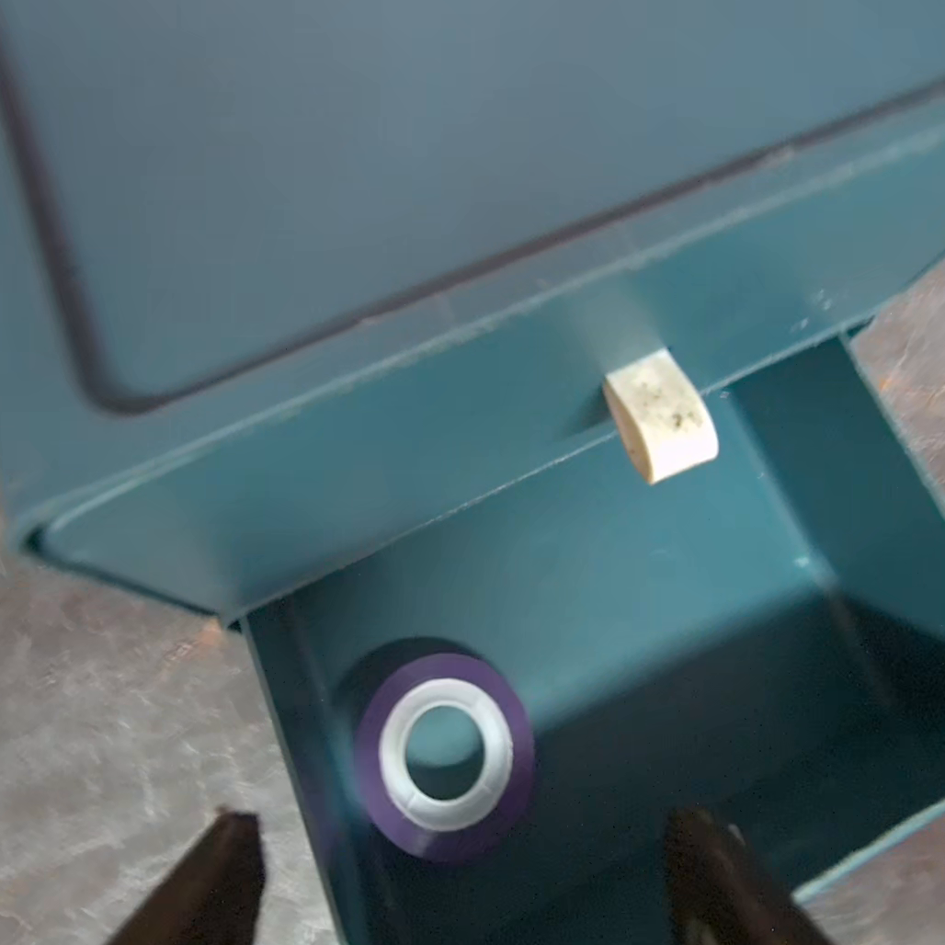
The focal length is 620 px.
Prompt: What would you say the width of the purple tape roll is in cm?
Response: Approximately 5.7 cm

Prompt: What is the depth value of the purple tape roll in cm?
Response: Approximately 18.7 cm

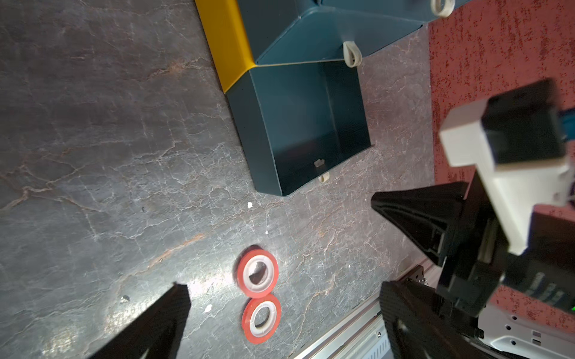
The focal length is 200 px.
Prompt: What would you say the width of the red tape roll at (258, 334) is in cm?
Response: Approximately 5.4 cm

Prompt: What is the depth value of the red tape roll at (258, 334) in cm?
Response: Approximately 25.4 cm

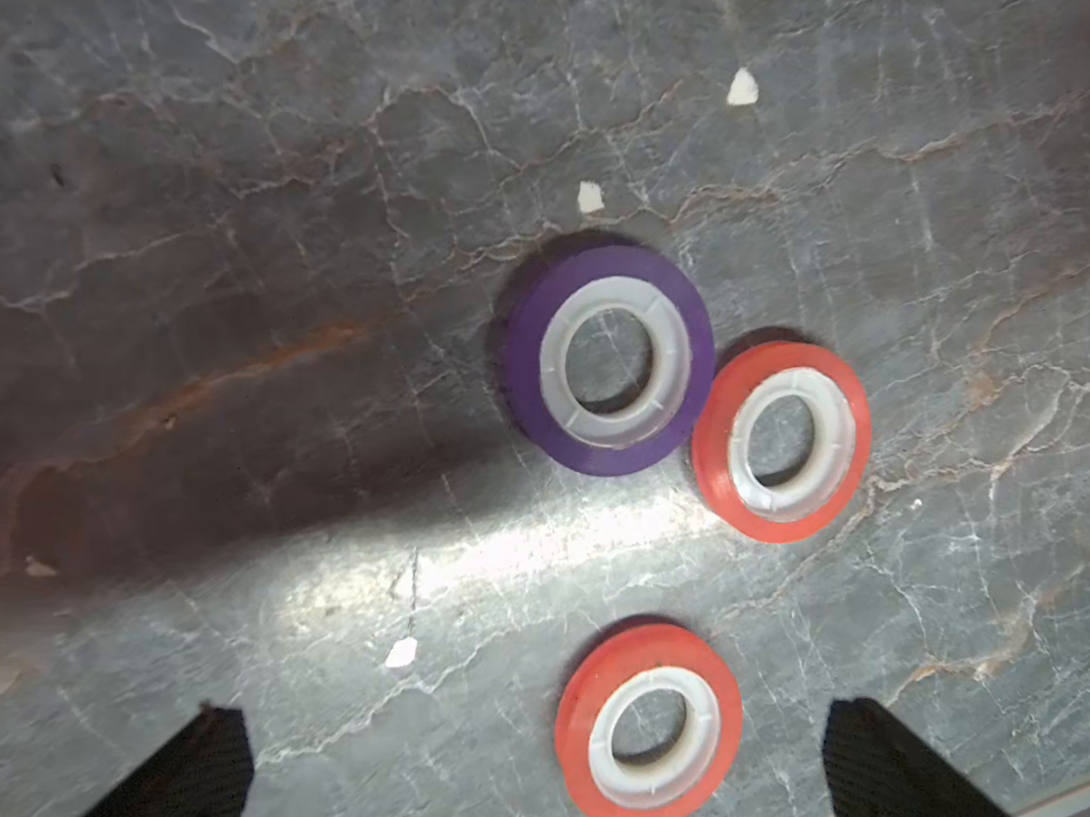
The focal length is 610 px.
Prompt: What would you say the width of the purple roll is in cm?
Response: Approximately 5.3 cm

Prompt: What is the depth value of the purple roll in cm?
Response: Approximately 14.5 cm

